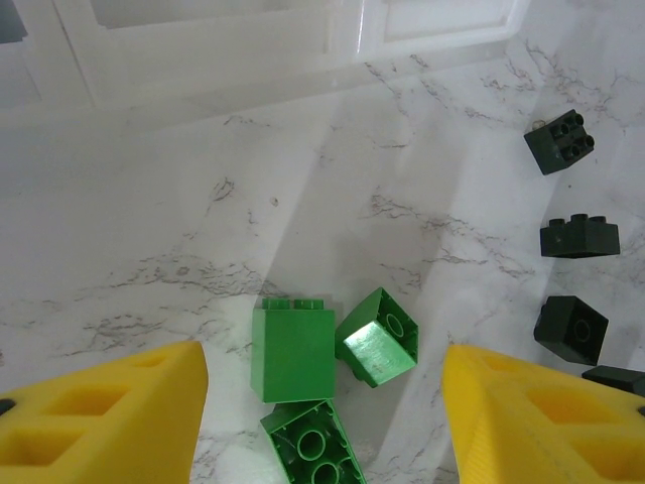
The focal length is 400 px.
* **breadth of the green brick at pixel <377, 338>:** 4 cm
* **camera depth of the green brick at pixel <377, 338>:** 18 cm
